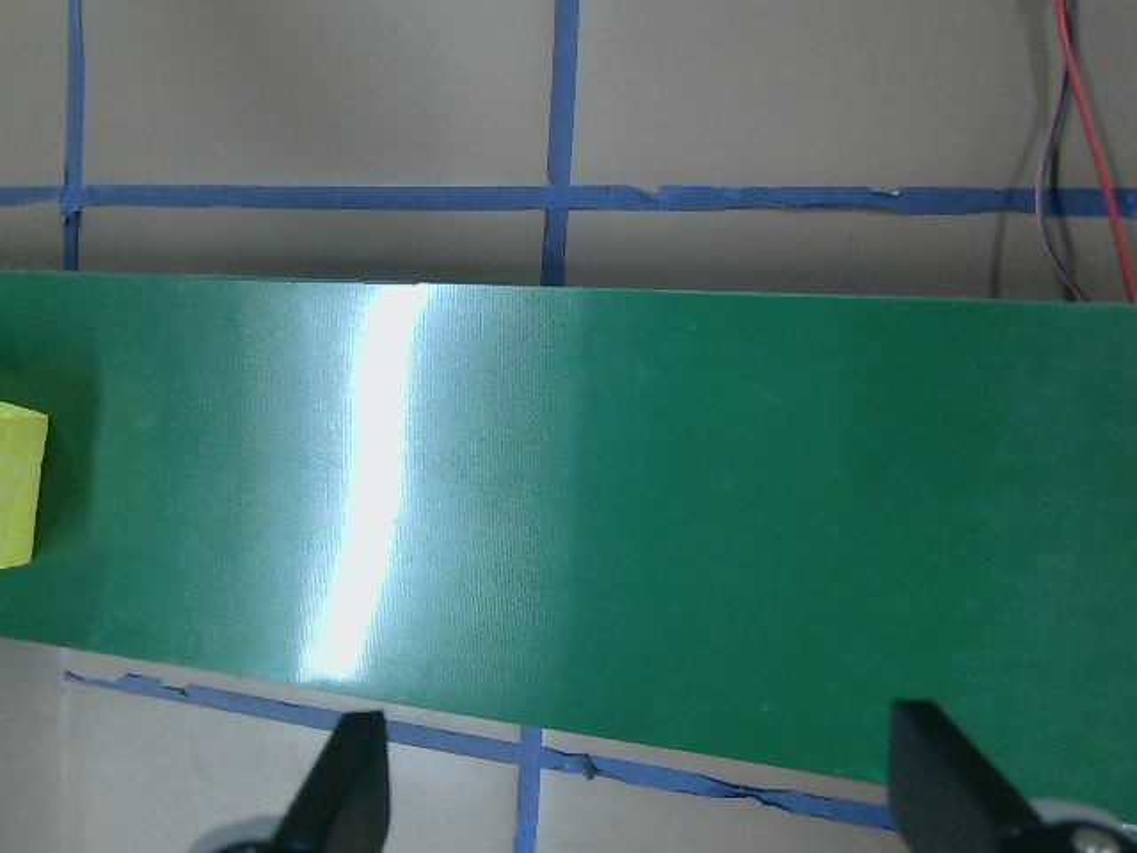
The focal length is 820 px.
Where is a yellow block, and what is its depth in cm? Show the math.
Location: (22, 425)
Edges: (23, 409), (23, 564)
Span in the image = 564 − 409 = 155 px
Real span ≈ 6.4 cm
Distance = focal length × real span / span in the image = 820 × 6.4 / 155 = 33.9 cm
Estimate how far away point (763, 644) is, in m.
0.261
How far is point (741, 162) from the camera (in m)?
0.317
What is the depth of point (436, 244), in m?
0.352
